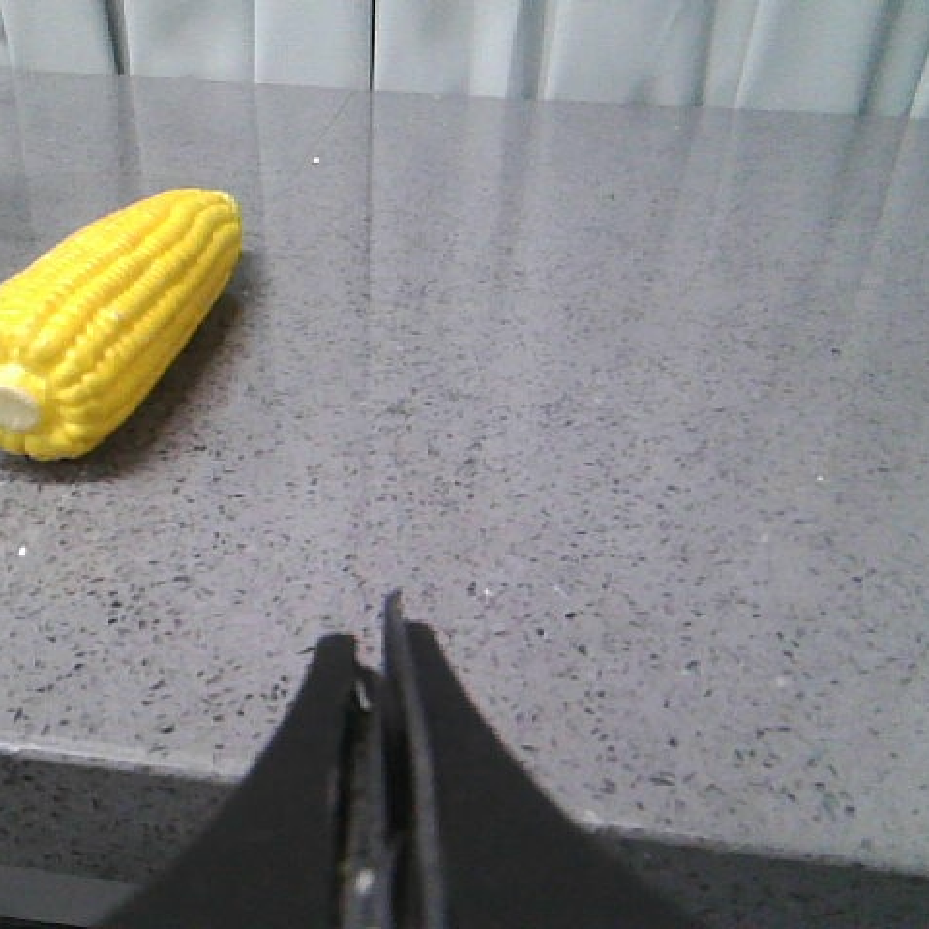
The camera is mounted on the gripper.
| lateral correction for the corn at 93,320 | left |
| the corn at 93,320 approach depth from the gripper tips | 6.2 in |
